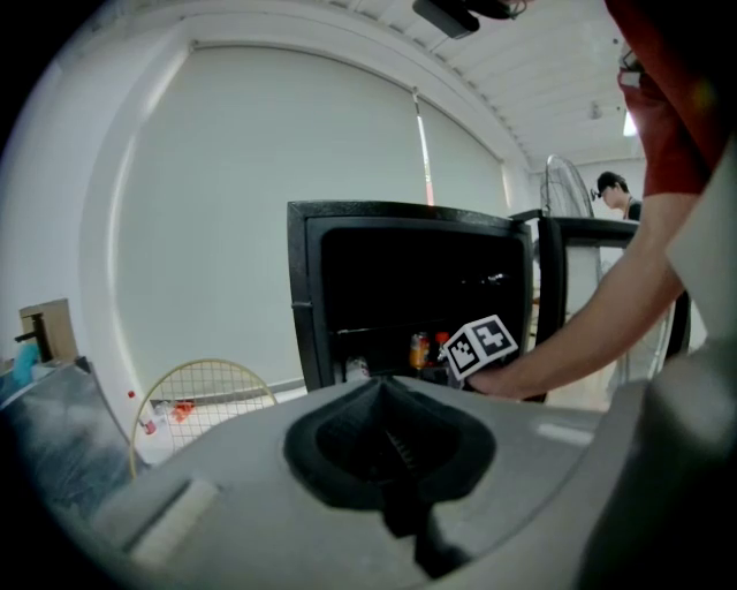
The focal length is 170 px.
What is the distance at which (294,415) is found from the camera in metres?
0.060

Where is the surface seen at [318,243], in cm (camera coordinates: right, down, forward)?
(-6.2, -5.1, 17.7)

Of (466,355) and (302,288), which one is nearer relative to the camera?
(302,288)

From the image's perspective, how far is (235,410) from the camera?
1.873ft

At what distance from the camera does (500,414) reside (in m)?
0.053

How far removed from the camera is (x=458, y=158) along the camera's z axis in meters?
1.352

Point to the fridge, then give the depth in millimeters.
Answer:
(301, 300), 178 millimeters

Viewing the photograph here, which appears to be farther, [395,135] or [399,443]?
[395,135]

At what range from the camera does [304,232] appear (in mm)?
173

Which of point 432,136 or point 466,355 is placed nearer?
point 466,355

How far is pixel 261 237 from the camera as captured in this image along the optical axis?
0.638 metres

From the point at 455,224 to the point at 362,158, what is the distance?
37.35 inches

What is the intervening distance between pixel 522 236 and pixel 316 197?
815mm

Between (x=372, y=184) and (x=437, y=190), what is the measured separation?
1.919ft

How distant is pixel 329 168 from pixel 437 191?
823 mm

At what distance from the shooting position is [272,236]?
660mm

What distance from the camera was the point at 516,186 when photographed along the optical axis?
202.3 centimetres

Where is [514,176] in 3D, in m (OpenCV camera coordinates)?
(2.182, -1.803, 2.011)
